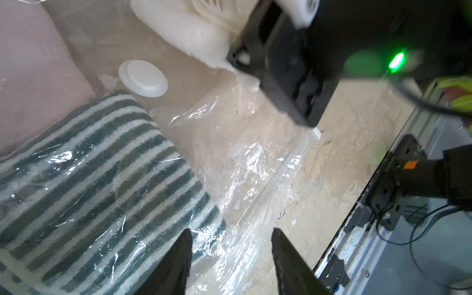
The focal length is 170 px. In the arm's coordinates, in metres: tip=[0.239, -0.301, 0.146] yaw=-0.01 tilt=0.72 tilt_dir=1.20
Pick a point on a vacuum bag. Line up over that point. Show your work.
Vacuum bag: at (242, 165)
Spot straight below the gripper: (210, 210)
Gap right in the image ~ 0.054 m
Gap up in the image ~ 0.050 m
Image right, in the arm's axes = (cos(yaw), sin(yaw)) = (cos(-0.01), sin(-0.01)) = (1.000, -0.010)
Image up, in the arm's axes = (-sin(yaw), cos(yaw)) = (0.010, 1.000)
Move = gap right * image right + gap up * image up = 0.054 * (1.000, -0.010) + 0.050 * (0.010, 1.000) = (0.054, 0.049) m
New position = tip + move = (0.239, -0.301) + (0.054, 0.049) = (0.293, -0.252) m
Distance to move = sqrt(0.054**2 + 0.049**2) = 0.073 m
Lined up already (within 0.02 m)? 0.073 >= 0.02, so no
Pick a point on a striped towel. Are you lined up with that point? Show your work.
Striped towel: at (89, 165)
Spot straight below the gripper: (210, 210)
Gap right in the image ~ -0.111 m
Gap up in the image ~ 0.043 m
Image right, in the arm's axes = (cos(yaw), sin(yaw)) = (cos(-0.01), sin(-0.01)) = (1.000, -0.010)
Image up, in the arm's axes = (-sin(yaw), cos(yaw)) = (0.010, 1.000)
Move = gap right * image right + gap up * image up = -0.111 * (1.000, -0.010) + 0.043 * (0.010, 1.000) = (-0.111, 0.044) m
New position = tip + move = (0.239, -0.301) + (-0.111, 0.044) = (0.128, -0.257) m
Distance to move = sqrt((-0.111)**2 + 0.044**2) = 0.119 m
Lined up (within 0.02 m)? 0.119 >= 0.02, so no
